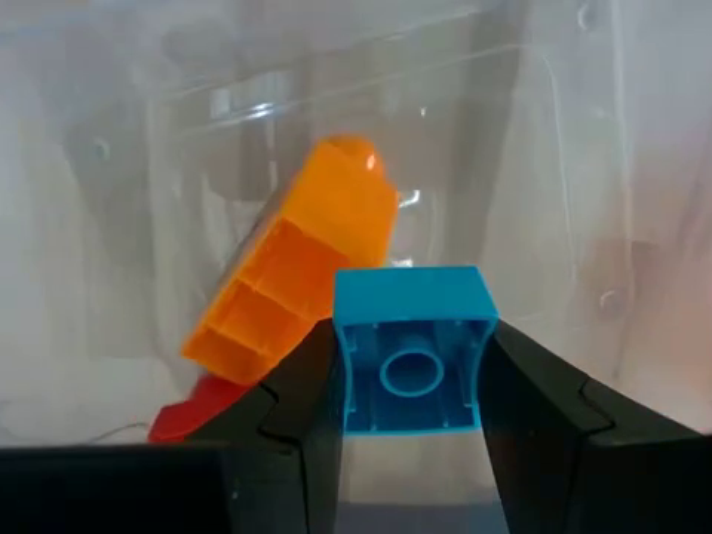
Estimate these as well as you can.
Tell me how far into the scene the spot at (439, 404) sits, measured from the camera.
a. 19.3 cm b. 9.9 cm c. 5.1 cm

b. 9.9 cm

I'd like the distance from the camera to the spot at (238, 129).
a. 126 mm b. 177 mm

b. 177 mm

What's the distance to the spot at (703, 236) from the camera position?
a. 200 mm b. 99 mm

a. 200 mm

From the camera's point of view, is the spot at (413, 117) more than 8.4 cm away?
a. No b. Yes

b. Yes

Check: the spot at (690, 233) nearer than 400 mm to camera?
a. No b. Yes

b. Yes

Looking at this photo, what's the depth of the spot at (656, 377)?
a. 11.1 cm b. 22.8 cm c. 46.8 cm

b. 22.8 cm

